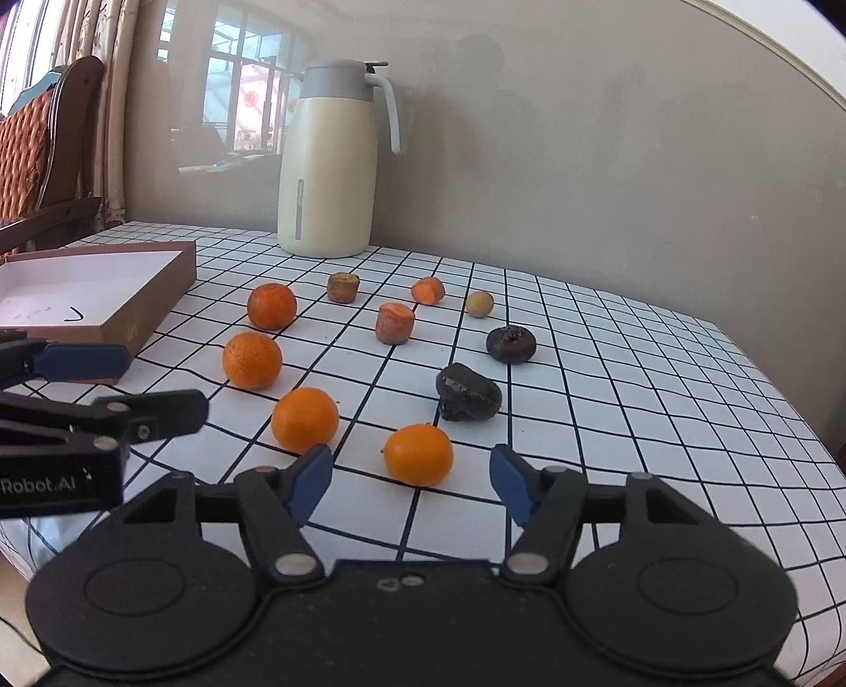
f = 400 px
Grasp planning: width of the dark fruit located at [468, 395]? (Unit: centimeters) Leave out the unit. 3.8
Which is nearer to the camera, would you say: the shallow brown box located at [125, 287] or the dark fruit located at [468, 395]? dark fruit
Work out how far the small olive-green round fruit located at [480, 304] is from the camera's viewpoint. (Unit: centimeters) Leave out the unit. 38.0
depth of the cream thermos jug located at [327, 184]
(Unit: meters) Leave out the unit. 0.452
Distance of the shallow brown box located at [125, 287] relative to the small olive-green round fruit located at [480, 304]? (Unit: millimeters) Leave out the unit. 394
